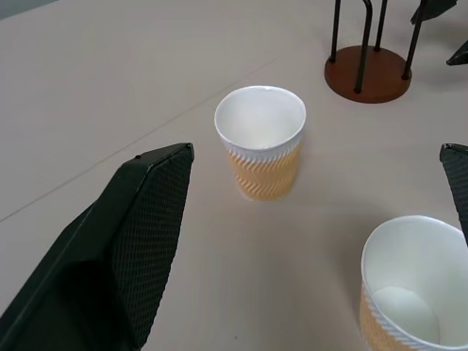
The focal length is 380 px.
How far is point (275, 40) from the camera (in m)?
0.519
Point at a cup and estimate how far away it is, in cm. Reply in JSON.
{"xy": [260, 120], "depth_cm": 31.9}
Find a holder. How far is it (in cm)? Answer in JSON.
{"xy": [348, 64], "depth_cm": 45.9}
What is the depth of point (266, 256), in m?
0.303
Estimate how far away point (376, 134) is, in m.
0.388
